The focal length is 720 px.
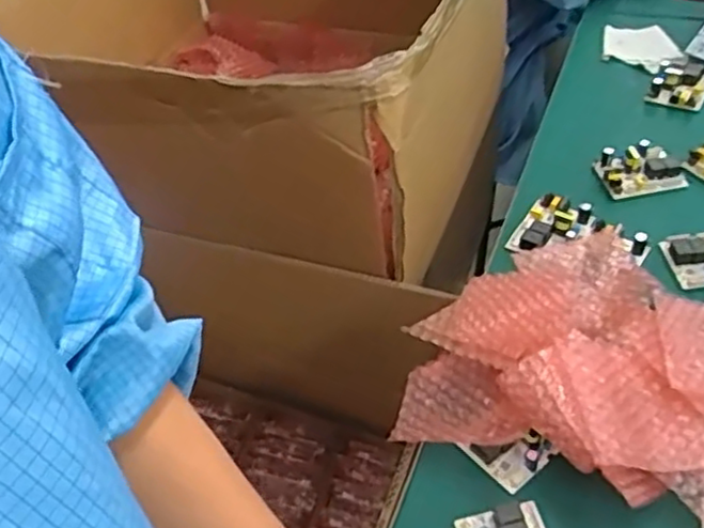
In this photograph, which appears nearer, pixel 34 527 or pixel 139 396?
pixel 34 527

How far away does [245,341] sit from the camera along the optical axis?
92.4cm

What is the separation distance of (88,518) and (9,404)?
0.04 meters

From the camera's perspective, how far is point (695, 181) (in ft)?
2.55

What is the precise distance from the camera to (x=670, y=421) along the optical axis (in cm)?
54.5

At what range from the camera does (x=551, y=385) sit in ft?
1.78

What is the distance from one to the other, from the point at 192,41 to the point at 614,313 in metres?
0.93

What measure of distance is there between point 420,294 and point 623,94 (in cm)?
45.1

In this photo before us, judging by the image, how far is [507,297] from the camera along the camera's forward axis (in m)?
0.62

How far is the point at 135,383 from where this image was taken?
32.2cm

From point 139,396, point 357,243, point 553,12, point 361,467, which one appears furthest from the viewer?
point 553,12

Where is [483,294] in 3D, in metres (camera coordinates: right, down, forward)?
(0.116, 0.027, 0.642)

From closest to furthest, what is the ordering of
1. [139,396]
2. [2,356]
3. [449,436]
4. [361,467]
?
[2,356] → [139,396] → [449,436] → [361,467]

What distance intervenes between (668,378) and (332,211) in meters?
0.33

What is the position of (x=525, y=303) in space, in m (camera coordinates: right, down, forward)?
(0.145, 0.033, 0.608)

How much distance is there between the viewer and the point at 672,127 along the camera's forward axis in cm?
90.1

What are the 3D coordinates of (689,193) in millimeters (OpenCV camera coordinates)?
(359, -74, 773)

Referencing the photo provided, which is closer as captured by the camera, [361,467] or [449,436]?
[449,436]

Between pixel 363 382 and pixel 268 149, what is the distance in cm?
33.9

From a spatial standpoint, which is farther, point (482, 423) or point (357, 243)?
point (357, 243)

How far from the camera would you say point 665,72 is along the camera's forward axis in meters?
0.90

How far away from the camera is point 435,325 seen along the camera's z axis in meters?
0.63

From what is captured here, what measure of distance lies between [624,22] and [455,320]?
0.67 m
